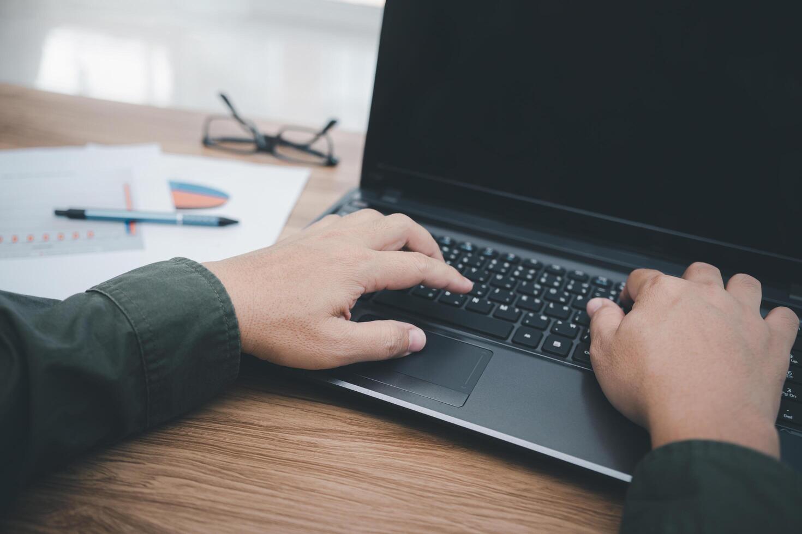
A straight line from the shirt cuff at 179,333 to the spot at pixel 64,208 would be 0.264 metres long.
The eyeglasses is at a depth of 0.827 metres.
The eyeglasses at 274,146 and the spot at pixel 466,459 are 0.464 metres apart.
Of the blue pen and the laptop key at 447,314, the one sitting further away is the blue pen.
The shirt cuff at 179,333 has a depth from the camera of 0.458 metres.
